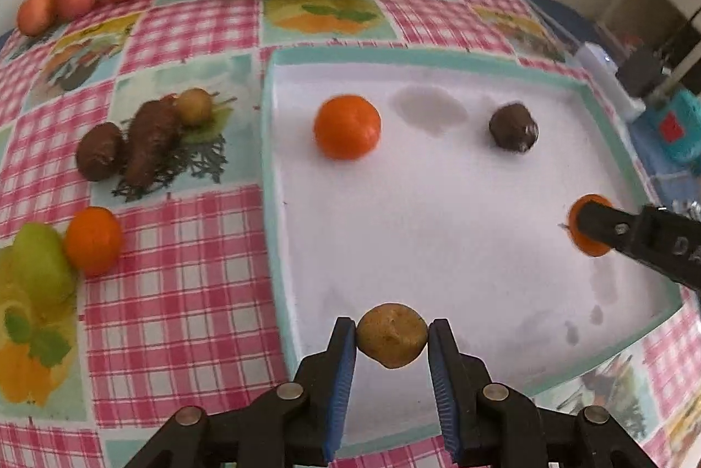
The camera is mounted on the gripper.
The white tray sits 20cm from the camera.
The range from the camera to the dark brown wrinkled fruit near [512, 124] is 21cm.
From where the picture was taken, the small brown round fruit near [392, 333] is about 11cm away.
